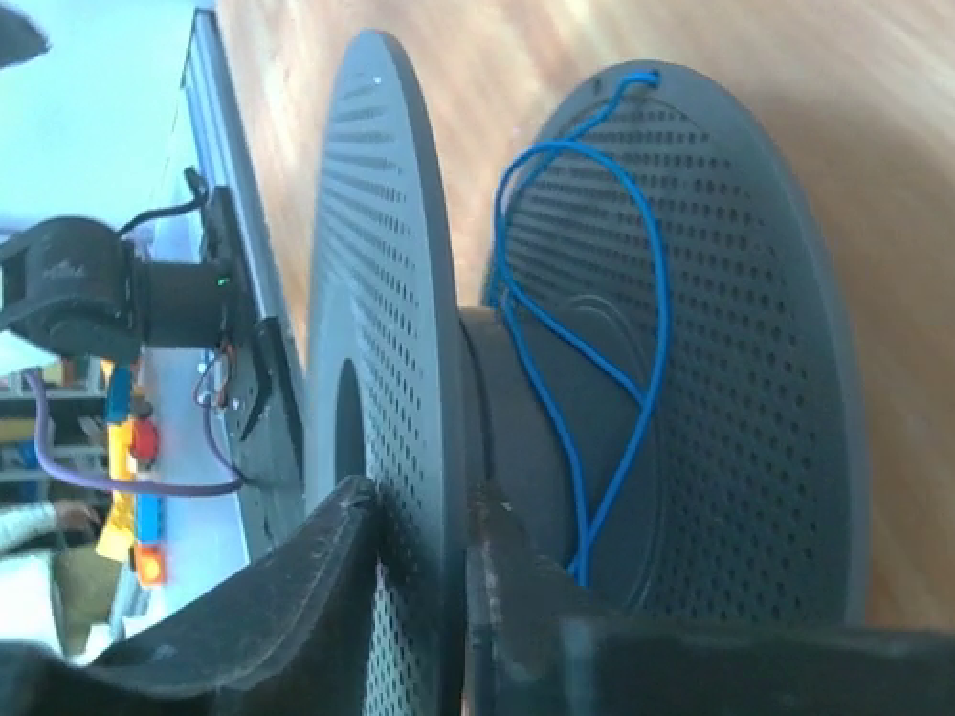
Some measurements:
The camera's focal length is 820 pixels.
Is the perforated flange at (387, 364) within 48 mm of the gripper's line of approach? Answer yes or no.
yes
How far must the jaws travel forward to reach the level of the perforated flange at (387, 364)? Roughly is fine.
approximately 0.01 m
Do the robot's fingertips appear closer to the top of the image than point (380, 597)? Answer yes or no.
yes
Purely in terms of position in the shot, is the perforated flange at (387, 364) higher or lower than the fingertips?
higher
